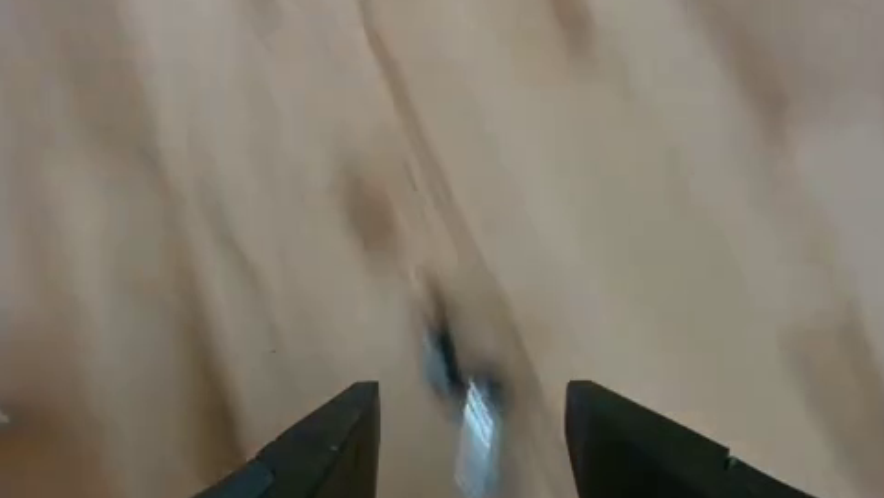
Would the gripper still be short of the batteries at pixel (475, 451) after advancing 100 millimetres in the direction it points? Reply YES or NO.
NO
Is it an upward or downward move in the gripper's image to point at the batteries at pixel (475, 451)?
down
